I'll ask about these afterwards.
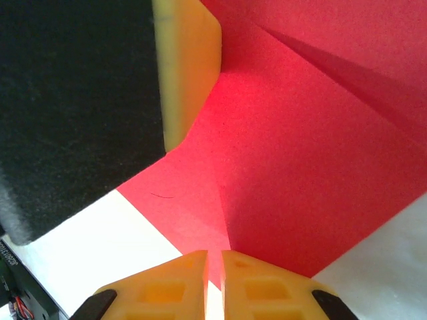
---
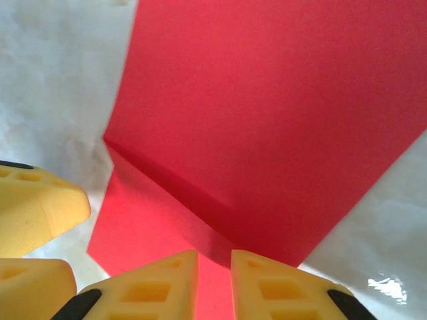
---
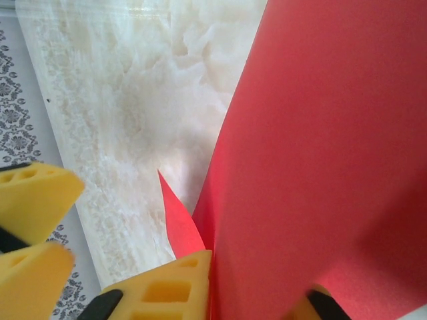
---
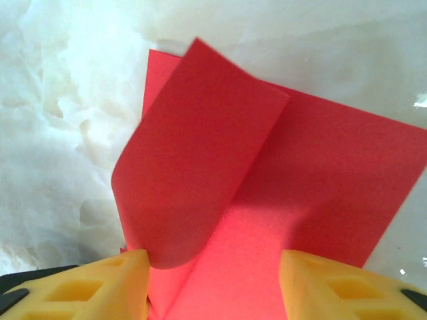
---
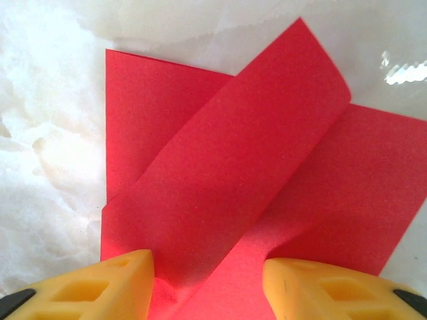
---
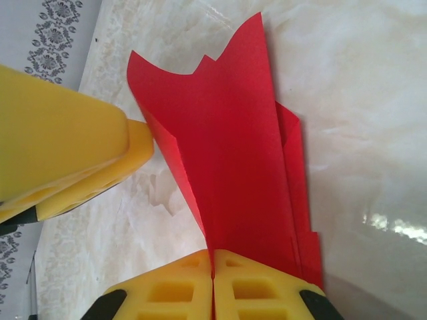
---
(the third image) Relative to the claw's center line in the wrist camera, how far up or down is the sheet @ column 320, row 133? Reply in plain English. In the eye-in-hand camera, the up/down gap between the gripper's aim and the sheet @ column 320, row 133 is 4.4 cm up.
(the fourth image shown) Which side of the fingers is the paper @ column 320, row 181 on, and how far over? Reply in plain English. Taken left-right from the claw, the paper @ column 320, row 181 is located 3.4 cm right.
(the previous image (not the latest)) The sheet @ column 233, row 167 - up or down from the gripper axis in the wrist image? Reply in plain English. From the wrist cam's viewpoint, getting the tool on the sheet @ column 233, row 167 means going up.
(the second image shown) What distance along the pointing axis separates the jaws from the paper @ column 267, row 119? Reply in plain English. Only counting the approach direction, the paper @ column 267, row 119 is forward of the fingertip plane by 1.9 cm.
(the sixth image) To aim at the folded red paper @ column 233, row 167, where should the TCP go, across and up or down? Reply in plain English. Lining the jaws up with the folded red paper @ column 233, row 167 requires a translation of 0.8 cm right and 2.2 cm up.
